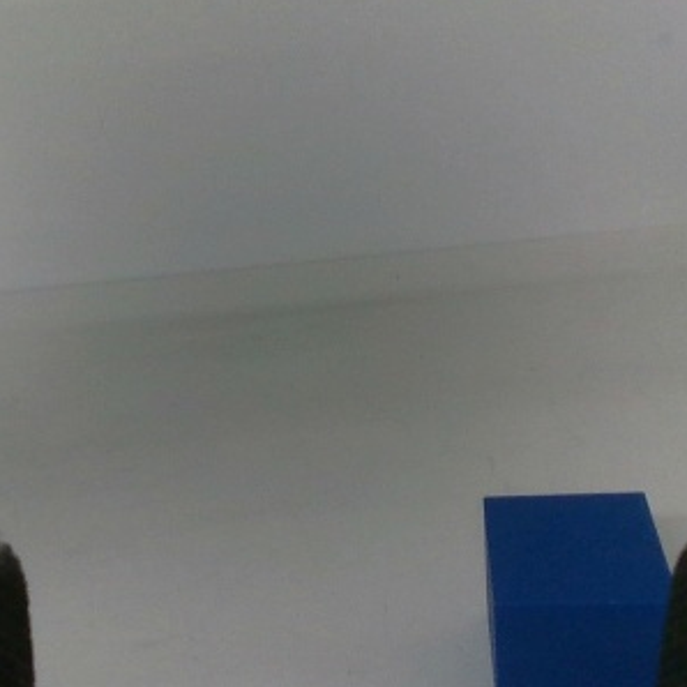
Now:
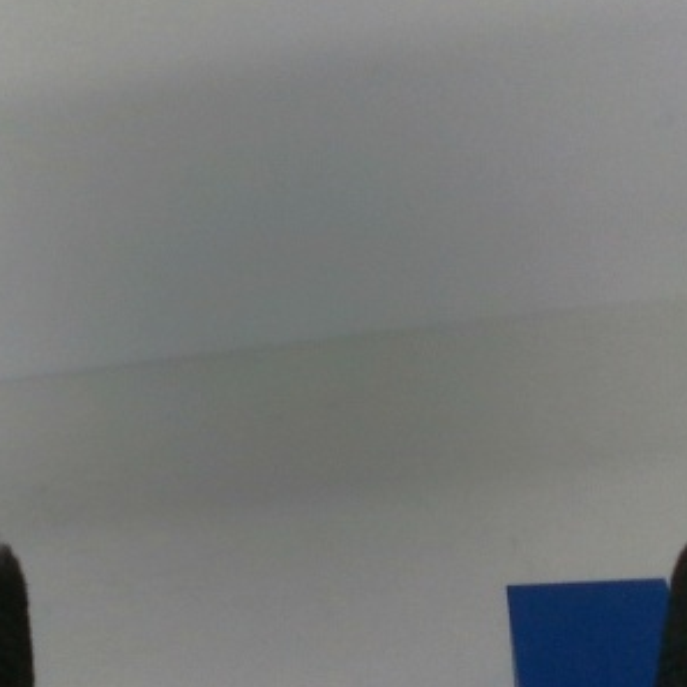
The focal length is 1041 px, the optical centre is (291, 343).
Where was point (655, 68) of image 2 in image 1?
out of view
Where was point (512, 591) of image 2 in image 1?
[489, 503]
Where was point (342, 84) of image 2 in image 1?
out of view
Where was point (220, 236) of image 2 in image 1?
[202, 150]
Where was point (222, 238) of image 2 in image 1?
[204, 152]
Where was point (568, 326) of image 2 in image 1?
[555, 249]
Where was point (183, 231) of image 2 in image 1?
[164, 144]
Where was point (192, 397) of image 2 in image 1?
[171, 313]
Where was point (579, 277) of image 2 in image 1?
[568, 201]
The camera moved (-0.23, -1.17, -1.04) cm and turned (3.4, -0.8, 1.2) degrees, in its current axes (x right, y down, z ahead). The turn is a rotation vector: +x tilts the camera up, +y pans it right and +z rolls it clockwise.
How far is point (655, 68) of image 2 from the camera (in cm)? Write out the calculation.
Same point in image 1: out of view, so can't triangulate
Depth ≈ 60.3 cm
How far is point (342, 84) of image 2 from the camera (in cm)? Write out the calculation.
Same point in image 1: out of view, so can't triangulate
Depth ≈ 60.9 cm
